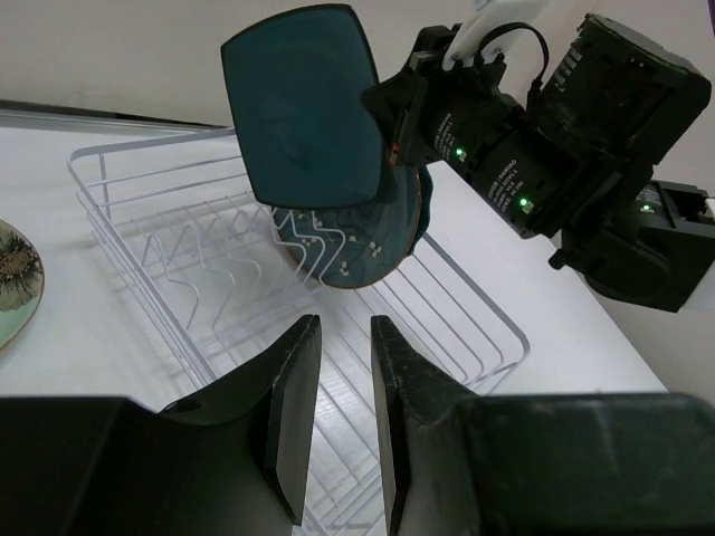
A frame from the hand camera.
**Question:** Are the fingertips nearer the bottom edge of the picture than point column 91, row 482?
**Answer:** No.

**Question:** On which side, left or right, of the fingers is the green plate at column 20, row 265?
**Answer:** Hmm, left.

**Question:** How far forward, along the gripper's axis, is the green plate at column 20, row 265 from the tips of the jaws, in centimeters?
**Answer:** Roughly 17.6 cm.

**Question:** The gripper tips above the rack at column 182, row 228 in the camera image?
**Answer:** No.

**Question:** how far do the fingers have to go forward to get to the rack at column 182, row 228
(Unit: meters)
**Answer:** Around 0.292 m to go.

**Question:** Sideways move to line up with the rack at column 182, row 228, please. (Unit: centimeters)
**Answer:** Roughly 20.7 cm left.

